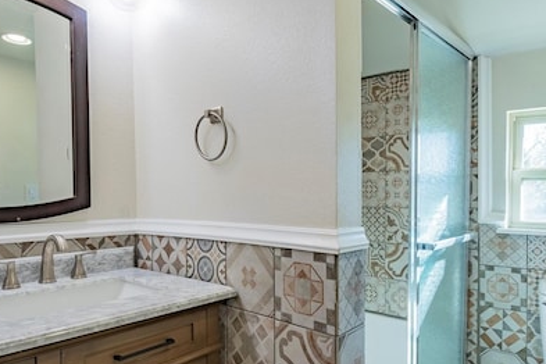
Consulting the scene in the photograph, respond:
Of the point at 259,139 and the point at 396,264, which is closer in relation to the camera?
the point at 259,139

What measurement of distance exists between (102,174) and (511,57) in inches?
84.3

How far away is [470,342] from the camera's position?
86.8 inches

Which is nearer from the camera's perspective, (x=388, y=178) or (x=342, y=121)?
(x=342, y=121)

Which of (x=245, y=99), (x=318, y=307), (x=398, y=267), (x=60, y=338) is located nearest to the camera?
(x=60, y=338)

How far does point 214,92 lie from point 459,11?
4.15 feet

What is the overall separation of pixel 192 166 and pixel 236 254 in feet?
1.27

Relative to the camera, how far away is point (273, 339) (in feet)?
3.81

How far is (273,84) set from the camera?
47.4 inches

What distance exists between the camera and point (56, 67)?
148cm

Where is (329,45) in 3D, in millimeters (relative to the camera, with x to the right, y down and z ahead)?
(151, -363, 1083)

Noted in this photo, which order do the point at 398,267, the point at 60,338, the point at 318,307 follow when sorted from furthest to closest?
the point at 398,267, the point at 318,307, the point at 60,338

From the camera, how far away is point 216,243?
1352mm

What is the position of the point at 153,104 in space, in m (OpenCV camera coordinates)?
(-0.49, -0.31, 1.63)

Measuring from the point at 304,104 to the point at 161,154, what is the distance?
71 centimetres

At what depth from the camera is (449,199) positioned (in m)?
2.04

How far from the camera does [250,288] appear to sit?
123cm

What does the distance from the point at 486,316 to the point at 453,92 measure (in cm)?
122

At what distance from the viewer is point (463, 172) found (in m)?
2.21

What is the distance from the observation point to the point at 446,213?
6.58ft

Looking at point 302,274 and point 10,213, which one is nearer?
point 302,274

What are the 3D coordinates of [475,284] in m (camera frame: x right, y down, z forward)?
(1.13, 0.57, 2.21)

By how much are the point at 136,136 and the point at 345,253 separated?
1.08 meters
